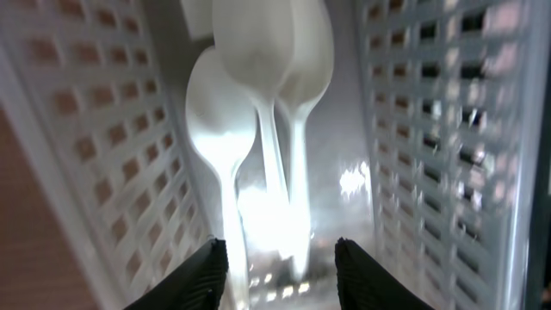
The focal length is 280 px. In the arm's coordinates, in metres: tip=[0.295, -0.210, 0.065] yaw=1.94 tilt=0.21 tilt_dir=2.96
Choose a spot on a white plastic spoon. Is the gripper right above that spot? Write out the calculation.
White plastic spoon: at (253, 21)
Where the gripper would land: (261, 179)
Offset right in the picture ≈ -0.004 m
Offset up in the picture ≈ 0.083 m
Picture right, in the arm's axes = (cos(yaw), sin(yaw)) = (cos(1.94), sin(1.94)) = (-0.361, 0.933)
Picture up, in the arm's axes = (-sin(yaw), cos(yaw)) = (-0.933, -0.361)
Move = offset right × picture right + offset up × picture up = -0.004 × (-0.361, 0.933) + 0.083 × (-0.933, -0.361) = (-0.076, -0.034) m
Target = tip + move = (0.295, -0.210) + (-0.076, -0.034) = (0.219, -0.244) m
Length of the move = √((-0.076)² + (-0.034)²) = 0.083 m
Lined up (within 0.02 m)? 0.083 ≥ 0.02, so no
